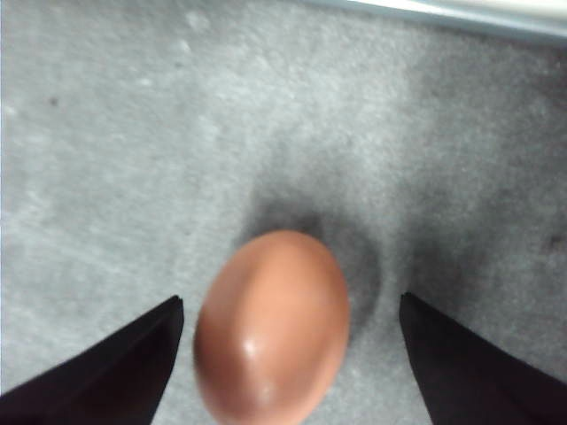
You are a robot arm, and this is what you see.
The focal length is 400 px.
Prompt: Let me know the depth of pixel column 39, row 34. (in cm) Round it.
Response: 17

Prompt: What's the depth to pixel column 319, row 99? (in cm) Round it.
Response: 14

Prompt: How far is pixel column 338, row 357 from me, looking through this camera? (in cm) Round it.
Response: 11

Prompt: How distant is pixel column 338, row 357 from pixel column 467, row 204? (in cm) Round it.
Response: 6

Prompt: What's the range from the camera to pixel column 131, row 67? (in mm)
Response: 159

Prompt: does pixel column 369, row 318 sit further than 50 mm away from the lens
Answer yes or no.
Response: Yes

